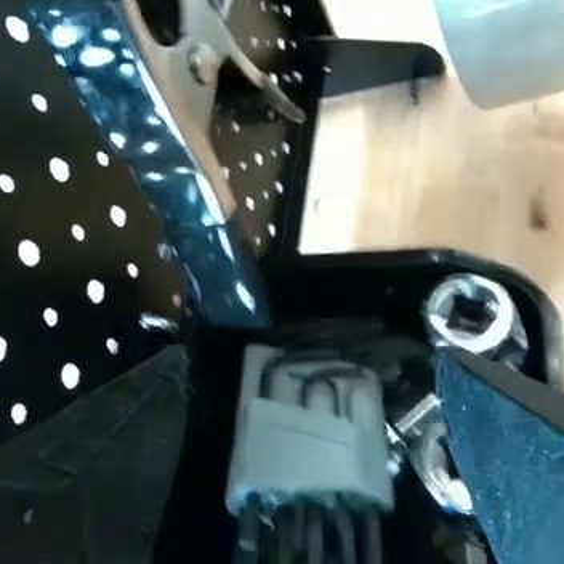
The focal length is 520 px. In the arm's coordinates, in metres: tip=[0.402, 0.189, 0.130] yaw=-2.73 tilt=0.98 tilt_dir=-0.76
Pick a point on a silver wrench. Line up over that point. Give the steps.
Silver wrench: pixel (165, 165)
Going straight down, the gripper lands at: (381, 413)
Offset right in the picture ≈ -0.018 m
Offset up in the picture ≈ 0.036 m
Picture right, in the arm's axes = (cos(yaw), sin(yaw)) = (cos(-2.73), sin(-2.73)) = (-0.916, -0.400)
Picture up, in the arm's axes = (-sin(yaw), cos(yaw)) = (0.400, -0.916)
Move = offset right * picture right + offset up * picture up = -0.018 * (-0.916, -0.400) + 0.036 * (0.400, -0.916) = (0.031, -0.026) m
Goal = tip + move = (0.402, 0.189) + (0.031, -0.026) = (0.433, 0.163) m
Distance to move = sqrt(0.031^2 + (-0.026)^2) = 0.040 m
Lined up already (within 0.02 m)? 0.040 >= 0.02, so no
